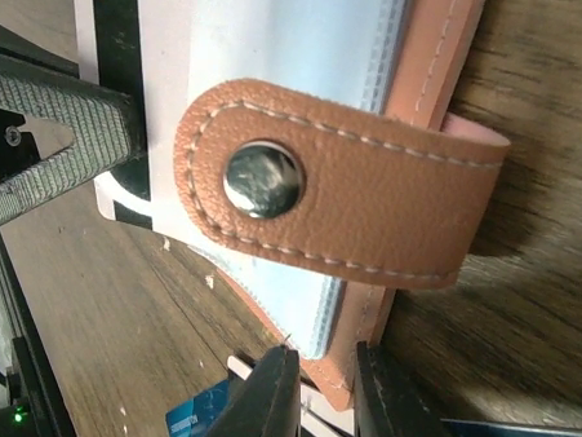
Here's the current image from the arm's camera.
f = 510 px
the snap strap at (347,188) how wide
Use cm. Tell me briefly.
A grasp on the snap strap at (347,188) requires a jaw opening of about 2.1 cm.
What would the snap strap at (347,188) measure tip to tip (cm)? Tell me briefly.
Lengthwise, the snap strap at (347,188) comes in at around 4.0 cm.
Depth to the snap strap at (347,188), please. Use cm. Tell me briefly.
The estimated depth of the snap strap at (347,188) from the camera is 6.1 cm.
